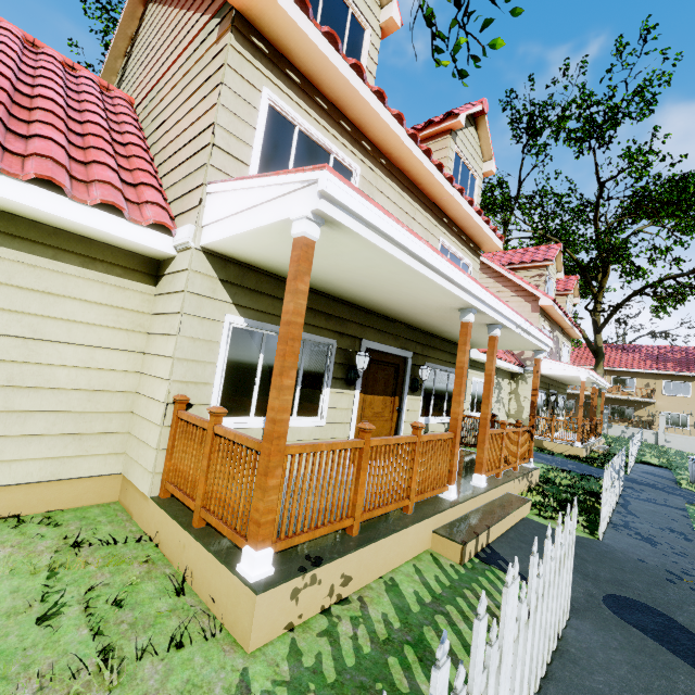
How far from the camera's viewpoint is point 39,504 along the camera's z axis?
3736 millimetres

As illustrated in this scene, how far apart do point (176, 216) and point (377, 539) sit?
4417 mm

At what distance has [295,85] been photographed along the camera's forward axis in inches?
192

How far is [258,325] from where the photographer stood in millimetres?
4594

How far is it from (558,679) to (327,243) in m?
4.00

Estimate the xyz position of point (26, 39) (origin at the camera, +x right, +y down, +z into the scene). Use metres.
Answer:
(-5.09, -4.88, 5.51)

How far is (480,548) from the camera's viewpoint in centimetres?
445

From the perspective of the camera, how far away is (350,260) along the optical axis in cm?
375

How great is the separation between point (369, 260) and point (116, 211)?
300cm

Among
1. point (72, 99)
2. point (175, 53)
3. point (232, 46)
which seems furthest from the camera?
point (175, 53)

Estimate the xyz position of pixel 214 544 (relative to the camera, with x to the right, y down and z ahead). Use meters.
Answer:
(-1.12, 1.66, 2.92)

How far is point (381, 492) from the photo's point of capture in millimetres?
3793

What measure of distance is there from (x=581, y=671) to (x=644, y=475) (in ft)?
42.2

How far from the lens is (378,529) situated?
144 inches

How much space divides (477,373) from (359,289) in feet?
29.9

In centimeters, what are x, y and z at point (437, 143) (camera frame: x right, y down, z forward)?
(221, -501, 855)

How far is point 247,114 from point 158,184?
1.51m

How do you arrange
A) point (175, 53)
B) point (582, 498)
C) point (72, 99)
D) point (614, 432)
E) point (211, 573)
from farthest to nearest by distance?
1. point (614, 432)
2. point (582, 498)
3. point (175, 53)
4. point (72, 99)
5. point (211, 573)

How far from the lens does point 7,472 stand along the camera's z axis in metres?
3.52

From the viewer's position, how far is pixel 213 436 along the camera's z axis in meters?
3.23

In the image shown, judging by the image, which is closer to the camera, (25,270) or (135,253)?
(25,270)

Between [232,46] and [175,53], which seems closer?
[232,46]

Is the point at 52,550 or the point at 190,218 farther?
the point at 190,218
